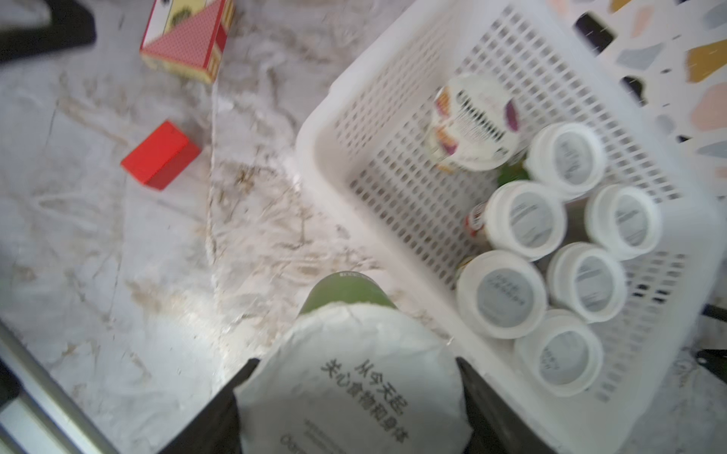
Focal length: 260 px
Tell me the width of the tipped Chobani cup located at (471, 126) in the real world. Approx. 9.1 cm
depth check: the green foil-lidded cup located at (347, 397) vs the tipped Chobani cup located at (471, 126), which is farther The tipped Chobani cup
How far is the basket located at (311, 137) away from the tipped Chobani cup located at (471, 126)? Approx. 16.5 cm
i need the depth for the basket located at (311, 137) Approx. 18.8 cm
